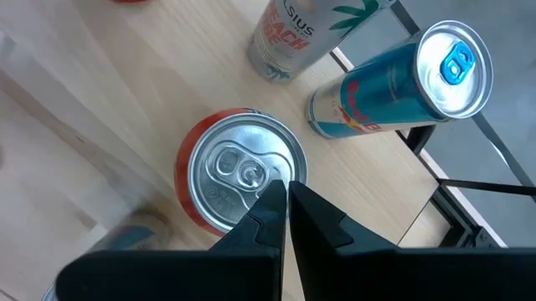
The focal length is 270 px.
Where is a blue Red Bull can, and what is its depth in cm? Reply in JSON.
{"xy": [421, 86], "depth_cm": 13.4}
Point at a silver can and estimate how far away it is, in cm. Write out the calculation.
Pixel: (240, 151)
Endpoints: (179, 198), (288, 129)
Size in pixels = √((288 - 179)² + (198 - 129)²) = 129 px
Physical size ≈ 5.9 cm
Distance = focal length · physical size / size in pixels = 270 · 5.9 / 129 = 12.3 cm
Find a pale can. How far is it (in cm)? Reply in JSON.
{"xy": [304, 26], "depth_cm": 15.5}
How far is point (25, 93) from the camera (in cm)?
23.8
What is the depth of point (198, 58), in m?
0.236
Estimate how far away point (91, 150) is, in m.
0.250
